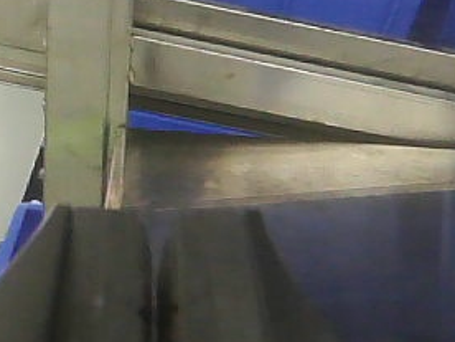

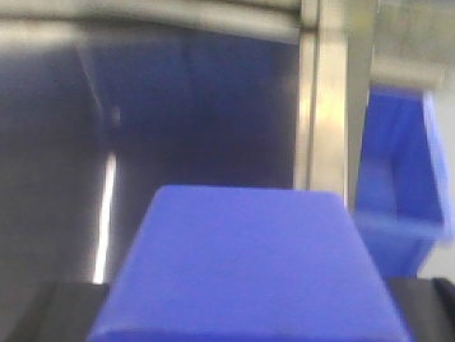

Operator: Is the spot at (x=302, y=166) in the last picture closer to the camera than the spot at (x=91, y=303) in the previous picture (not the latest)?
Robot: no
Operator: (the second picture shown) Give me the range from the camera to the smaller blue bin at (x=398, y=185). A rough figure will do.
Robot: 1310 mm
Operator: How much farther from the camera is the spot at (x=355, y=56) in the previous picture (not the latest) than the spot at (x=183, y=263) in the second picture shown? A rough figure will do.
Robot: 589 mm
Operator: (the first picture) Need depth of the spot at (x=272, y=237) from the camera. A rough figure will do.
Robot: 500 mm
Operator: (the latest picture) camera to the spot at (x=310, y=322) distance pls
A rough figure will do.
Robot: 76 mm
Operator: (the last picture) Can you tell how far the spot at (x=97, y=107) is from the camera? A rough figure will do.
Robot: 489 mm
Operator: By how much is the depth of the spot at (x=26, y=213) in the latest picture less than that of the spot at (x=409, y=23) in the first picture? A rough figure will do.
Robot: 355 mm
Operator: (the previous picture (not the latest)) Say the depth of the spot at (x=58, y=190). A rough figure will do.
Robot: 631 mm
